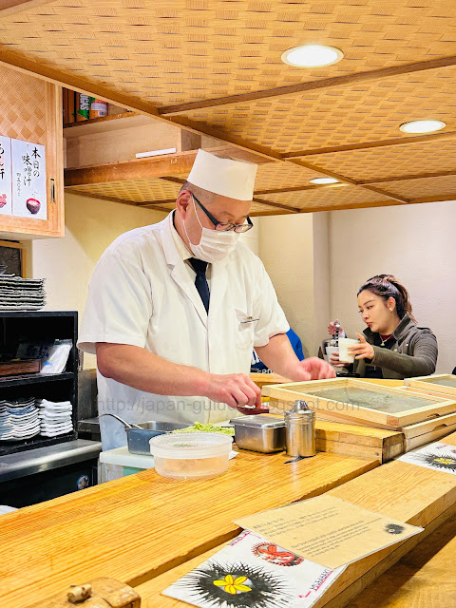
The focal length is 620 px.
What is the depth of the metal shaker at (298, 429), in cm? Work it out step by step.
Edges: (299, 400), (301, 458)
Real size ≈ 16.7 cm
Size in pixels = √((301 − 299)² + (458 − 400)²) = 58 px
Depth = focal length × real size / size in pixels = 620 × 16.7 / 58 = 178.5 cm
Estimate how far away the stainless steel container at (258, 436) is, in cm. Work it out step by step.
Edges: (234, 434), (285, 434)
Real size ≈ 15.1 cm
Size in pixels = 285 − 234 = 51 px
Depth = focal length × real size / size in pixels = 620 × 15.1 / 51 = 183.6 cm
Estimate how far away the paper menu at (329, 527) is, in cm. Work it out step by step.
Edges: (236, 521), (421, 530)
Real size ≈ 35.0 cm
Size in pixels = √((421 − 236)² + (530 − 521)²) = 185 px
Depth = focal length × real size / size in pixels = 620 × 35.0 / 185 = 117.3 cm
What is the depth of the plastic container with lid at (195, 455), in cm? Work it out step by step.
Edges: (150, 450), (232, 450)
Real size ≈ 20.6 cm
Size in pixels = 232 − 150 = 82 px
Depth = focal length × real size / size in pixels = 620 × 20.6 / 82 = 155.8 cm
